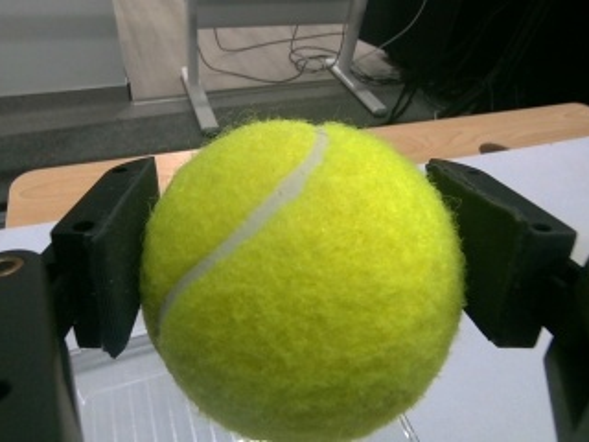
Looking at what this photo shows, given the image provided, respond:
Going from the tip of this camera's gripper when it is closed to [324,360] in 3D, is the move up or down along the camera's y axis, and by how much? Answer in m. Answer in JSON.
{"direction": "down", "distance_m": 0.029}

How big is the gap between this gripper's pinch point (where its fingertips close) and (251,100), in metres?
1.809

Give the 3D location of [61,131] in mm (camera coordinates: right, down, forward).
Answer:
(-888, -341, 1453)

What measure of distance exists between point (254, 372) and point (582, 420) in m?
0.054

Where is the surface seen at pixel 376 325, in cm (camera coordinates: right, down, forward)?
(1.4, 1.8, 7.1)

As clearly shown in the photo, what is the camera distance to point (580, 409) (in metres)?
0.071

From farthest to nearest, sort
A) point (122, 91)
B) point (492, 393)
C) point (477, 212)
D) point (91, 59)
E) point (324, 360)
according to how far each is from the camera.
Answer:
point (122, 91), point (91, 59), point (492, 393), point (477, 212), point (324, 360)

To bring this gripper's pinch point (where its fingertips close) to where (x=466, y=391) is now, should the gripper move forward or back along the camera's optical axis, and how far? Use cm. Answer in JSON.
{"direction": "forward", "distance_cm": 15.8}

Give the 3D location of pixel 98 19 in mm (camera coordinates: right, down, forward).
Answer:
(-737, -758, 1440)

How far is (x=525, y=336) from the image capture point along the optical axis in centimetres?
8.7

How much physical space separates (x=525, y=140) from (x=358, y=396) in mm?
586

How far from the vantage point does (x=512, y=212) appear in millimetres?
84

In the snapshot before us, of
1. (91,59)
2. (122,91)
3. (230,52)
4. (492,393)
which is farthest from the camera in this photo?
(230,52)

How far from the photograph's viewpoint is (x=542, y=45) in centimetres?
142.3

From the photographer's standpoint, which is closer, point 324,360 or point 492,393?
point 324,360

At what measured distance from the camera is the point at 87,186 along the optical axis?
37.5cm

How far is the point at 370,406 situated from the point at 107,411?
201mm

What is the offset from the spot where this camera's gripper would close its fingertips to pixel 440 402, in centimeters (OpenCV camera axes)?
(9.5, 11.9, 15.0)

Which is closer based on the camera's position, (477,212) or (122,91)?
(477,212)

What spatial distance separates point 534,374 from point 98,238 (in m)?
0.308

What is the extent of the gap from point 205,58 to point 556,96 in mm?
1551

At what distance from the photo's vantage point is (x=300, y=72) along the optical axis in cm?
210.1

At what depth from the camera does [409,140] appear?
20.29 inches

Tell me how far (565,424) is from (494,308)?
23mm

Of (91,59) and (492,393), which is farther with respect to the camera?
(91,59)

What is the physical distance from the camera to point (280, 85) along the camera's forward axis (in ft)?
6.424

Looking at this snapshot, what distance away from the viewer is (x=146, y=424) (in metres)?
0.216
